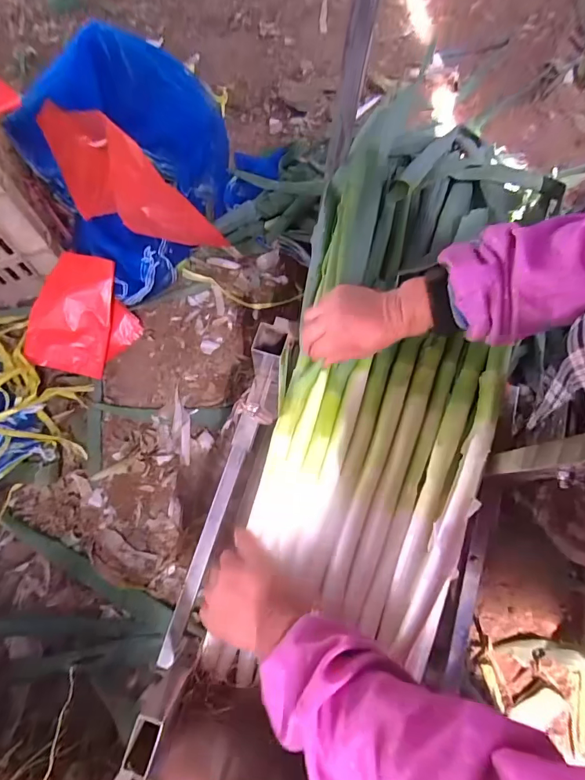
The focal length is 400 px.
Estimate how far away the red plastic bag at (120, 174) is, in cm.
77.7
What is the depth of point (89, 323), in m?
0.698
